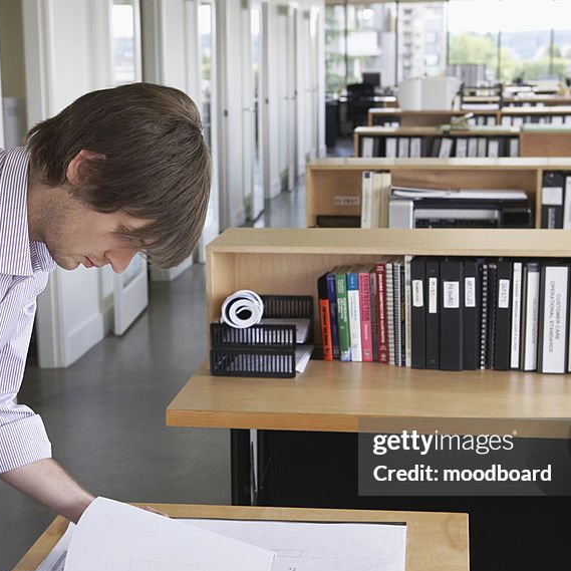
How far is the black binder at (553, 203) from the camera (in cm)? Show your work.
Endpoints: (553, 171), (551, 229)
True size ≈ 27.2 cm
Size in the image = sqrt((553 - 551)^2 + (229 - 171)^2) = 58 px
Focal length ≈ 1060 px
Depth = focal length * true size / size in the image = 1060 * 27.2 / 58 = 497.1 cm
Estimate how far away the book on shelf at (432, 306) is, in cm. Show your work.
Endpoints: (432, 257), (432, 369)
True size ≈ 31.1 cm
Size in the image = 369 - 257 = 112 px
Depth = focal length * true size / size in the image = 1060 * 31.1 / 112 = 294.3 cm
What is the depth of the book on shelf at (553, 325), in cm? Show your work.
Endpoints: (556, 263), (551, 373)
True size ≈ 29.8 cm
Size in the image = sqrt((556 - 551)^2 + (373 - 263)^2) = 110 px
Depth = focal length * true size / size in the image = 1060 * 29.8 / 110 = 287.2 cm
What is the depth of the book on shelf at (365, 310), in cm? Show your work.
Endpoints: (365, 270), (368, 362)
True size ≈ 26.3 cm
Size in the image = sqrt((368 - 365)^2 + (362 - 270)^2) = 92 px
Depth = focal length * true size / size in the image = 1060 * 26.3 / 92 = 303.0 cm
